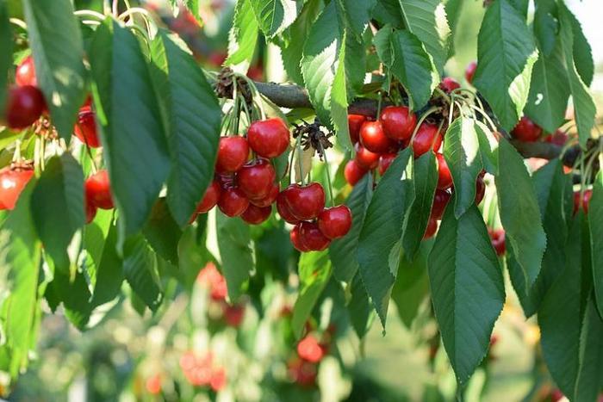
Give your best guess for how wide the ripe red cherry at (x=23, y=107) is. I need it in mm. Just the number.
22
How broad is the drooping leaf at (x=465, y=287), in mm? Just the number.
42
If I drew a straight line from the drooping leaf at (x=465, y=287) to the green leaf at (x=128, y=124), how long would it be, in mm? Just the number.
253
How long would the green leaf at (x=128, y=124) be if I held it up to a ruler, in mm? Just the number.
96
